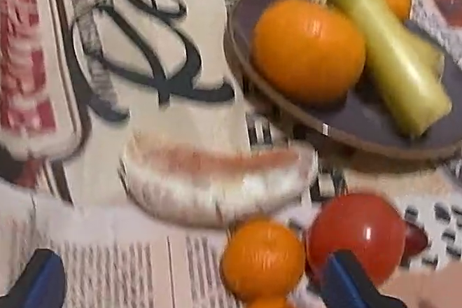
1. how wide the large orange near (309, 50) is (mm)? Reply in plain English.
For the large orange near (309, 50), the width is 67 millimetres.
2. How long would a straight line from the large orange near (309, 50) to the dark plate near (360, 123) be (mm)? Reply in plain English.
In the real scene, the large orange near (309, 50) and the dark plate near (360, 123) are separated by 64 millimetres, point to point.
